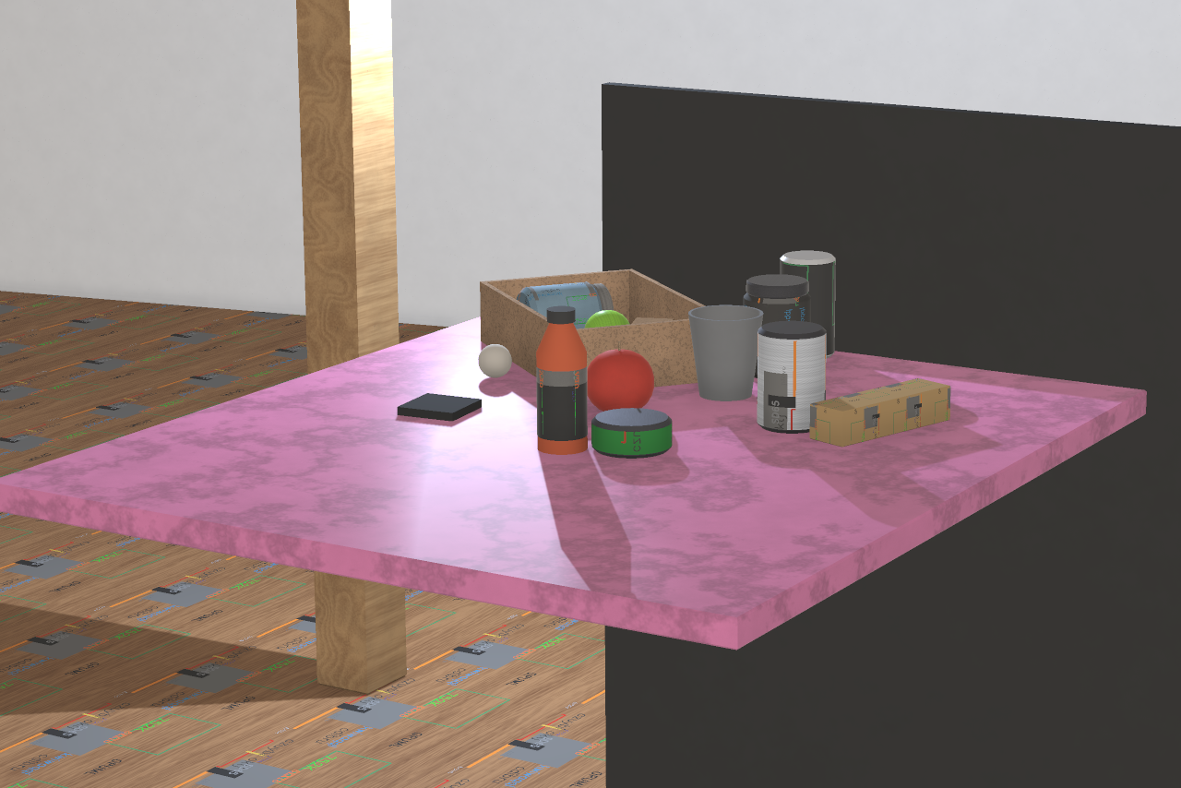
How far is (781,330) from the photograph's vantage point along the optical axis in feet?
10.441

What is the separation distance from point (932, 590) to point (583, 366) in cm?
93.9

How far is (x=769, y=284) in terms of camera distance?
3411mm

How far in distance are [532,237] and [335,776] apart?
2.984m

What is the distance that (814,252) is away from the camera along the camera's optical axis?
3.541 metres

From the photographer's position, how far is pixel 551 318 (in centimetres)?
309.5

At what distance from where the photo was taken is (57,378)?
22.422 ft

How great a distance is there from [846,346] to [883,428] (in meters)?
0.702

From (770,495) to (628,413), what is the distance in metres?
0.245

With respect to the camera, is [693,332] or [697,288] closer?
[693,332]

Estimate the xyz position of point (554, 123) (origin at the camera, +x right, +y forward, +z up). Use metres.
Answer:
(-0.088, 7.110, 0.650)

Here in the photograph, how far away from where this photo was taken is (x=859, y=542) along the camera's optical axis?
2799 mm

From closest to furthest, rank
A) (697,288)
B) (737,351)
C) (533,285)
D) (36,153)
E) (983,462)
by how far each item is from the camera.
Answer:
1. (983,462)
2. (737,351)
3. (533,285)
4. (697,288)
5. (36,153)

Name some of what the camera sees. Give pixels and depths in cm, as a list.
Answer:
- ball (495, 361): 343.0 cm
- can (631, 433): 308.7 cm

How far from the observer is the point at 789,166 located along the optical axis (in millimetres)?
3857

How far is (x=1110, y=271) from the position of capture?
3650 mm

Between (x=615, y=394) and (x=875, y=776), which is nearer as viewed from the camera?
(x=615, y=394)

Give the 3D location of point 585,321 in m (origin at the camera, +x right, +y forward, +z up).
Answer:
(-0.006, 3.546, 0.087)
